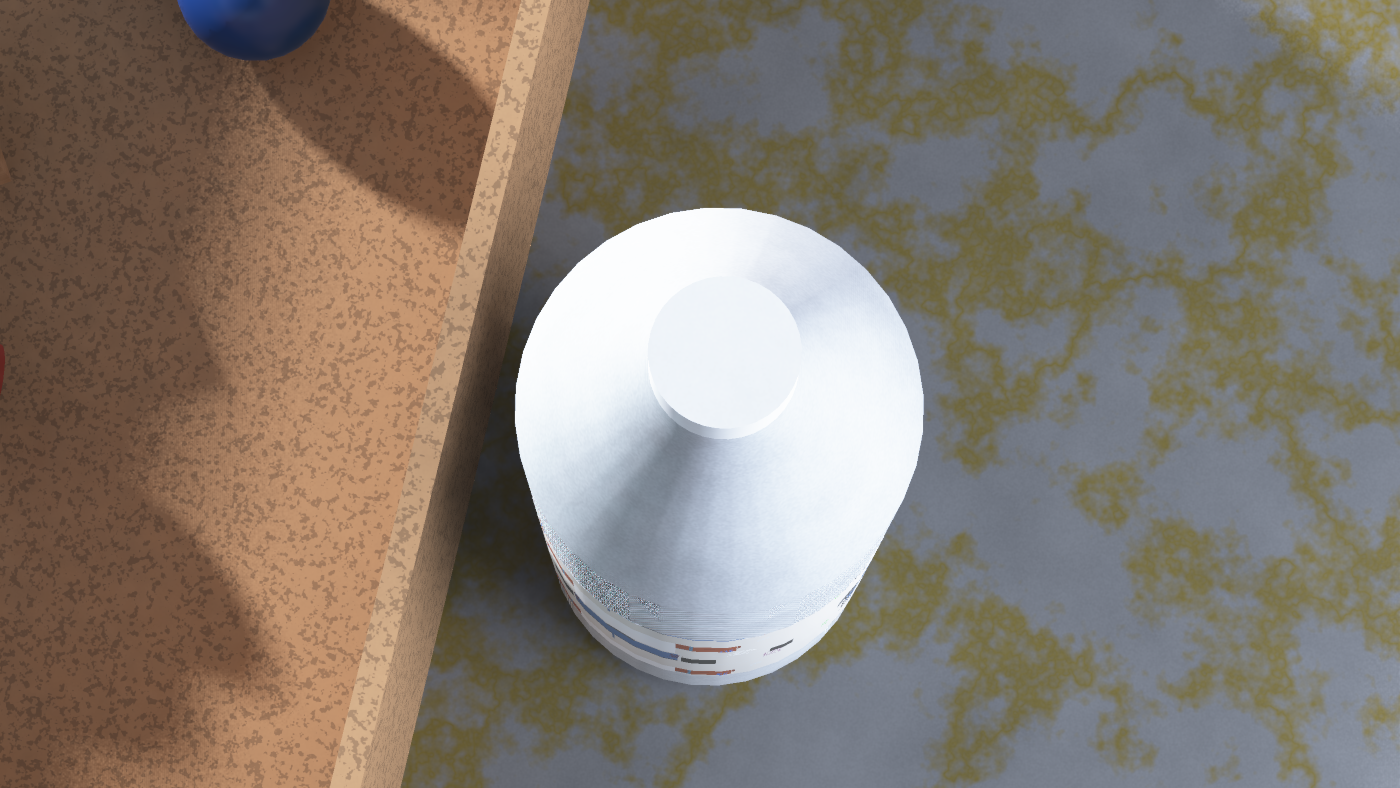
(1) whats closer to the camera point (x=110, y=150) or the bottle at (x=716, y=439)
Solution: The bottle at (x=716, y=439)
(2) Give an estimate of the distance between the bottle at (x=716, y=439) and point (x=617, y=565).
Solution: 63 millimetres
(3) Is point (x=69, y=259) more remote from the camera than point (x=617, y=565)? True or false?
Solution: True
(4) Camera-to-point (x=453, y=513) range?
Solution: 996 millimetres
